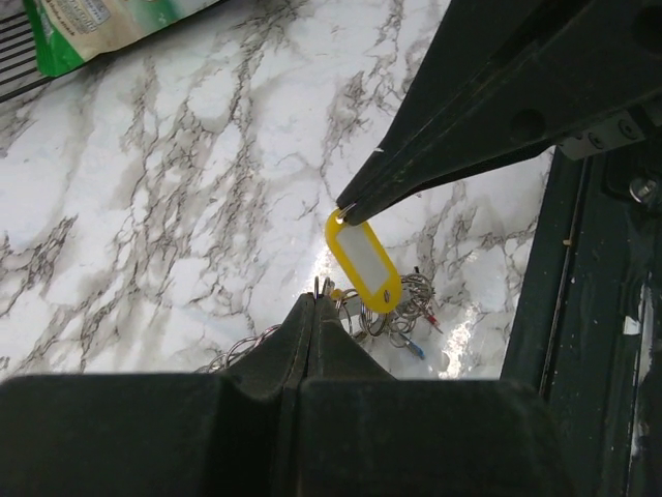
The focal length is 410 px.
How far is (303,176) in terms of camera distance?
371 mm

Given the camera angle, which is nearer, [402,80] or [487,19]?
[487,19]

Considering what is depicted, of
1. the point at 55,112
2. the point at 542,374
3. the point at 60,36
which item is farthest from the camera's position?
the point at 55,112

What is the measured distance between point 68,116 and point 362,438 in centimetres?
46.7

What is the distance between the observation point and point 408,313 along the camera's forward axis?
0.321 metres

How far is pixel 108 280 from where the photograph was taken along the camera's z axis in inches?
12.93

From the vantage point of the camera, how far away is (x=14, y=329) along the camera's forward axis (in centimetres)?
31.1

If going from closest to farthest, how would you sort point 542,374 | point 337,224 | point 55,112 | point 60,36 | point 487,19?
1. point 487,19
2. point 337,224
3. point 542,374
4. point 60,36
5. point 55,112

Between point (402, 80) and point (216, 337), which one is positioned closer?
point (216, 337)

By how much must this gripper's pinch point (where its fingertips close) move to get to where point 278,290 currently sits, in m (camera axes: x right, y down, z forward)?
(-0.038, 0.011, 0.180)

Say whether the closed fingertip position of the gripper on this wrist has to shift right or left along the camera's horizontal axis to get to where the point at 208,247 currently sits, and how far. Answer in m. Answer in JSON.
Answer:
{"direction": "left", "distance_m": 0.099}

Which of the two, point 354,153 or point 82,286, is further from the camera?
point 354,153

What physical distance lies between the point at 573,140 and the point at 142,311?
0.308m

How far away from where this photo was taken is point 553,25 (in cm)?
8.0

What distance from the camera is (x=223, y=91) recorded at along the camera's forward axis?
1.332ft

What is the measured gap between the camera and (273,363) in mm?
84

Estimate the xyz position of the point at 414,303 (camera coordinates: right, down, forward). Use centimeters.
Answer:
(6.4, 4.0, 32.4)

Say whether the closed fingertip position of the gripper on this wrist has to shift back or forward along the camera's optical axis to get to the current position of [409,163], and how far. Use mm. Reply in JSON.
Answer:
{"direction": "back", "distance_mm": 25}

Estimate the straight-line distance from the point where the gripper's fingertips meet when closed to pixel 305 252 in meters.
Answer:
0.195

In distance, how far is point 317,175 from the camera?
1.219ft

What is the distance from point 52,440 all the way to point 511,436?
0.035 m

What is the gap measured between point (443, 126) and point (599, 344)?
0.976 feet

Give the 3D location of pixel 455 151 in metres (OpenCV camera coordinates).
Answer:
(0.034, -0.028, 0.111)

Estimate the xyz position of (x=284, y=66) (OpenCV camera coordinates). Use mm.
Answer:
(-51, -195, 421)

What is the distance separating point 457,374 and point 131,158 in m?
0.340

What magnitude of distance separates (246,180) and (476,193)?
0.687ft

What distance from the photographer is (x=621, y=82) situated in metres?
0.073
